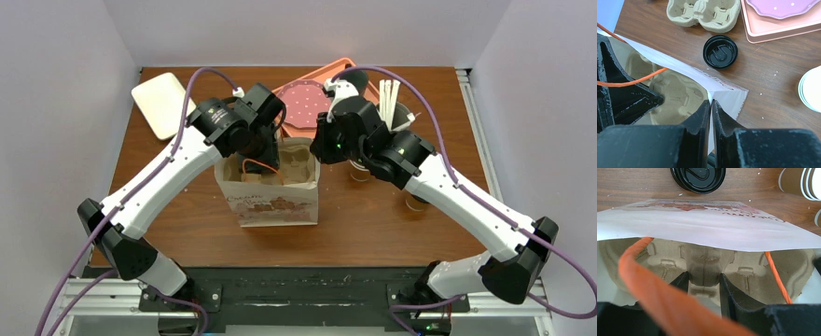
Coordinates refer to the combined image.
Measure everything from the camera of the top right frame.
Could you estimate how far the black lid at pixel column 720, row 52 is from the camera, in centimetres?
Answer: 37.1 centimetres.
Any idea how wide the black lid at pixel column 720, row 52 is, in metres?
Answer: 0.090 metres.
